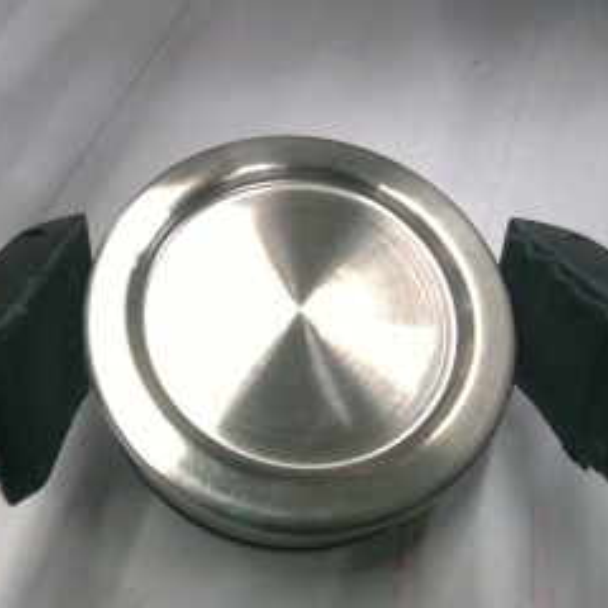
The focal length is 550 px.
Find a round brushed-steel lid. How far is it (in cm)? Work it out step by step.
Position in the image: (300, 333)
Edges: (207, 152), (391, 520)
Size in pixels = √((391 - 207)² + (520 - 152)²) = 411 px
True size ≈ 6.4 cm
Depth = focal length × true size / size in pixels = 550 × 6.4 / 411 = 8.6 cm
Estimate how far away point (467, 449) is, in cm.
7.7
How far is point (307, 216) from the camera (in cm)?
9.2
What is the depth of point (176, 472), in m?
0.073
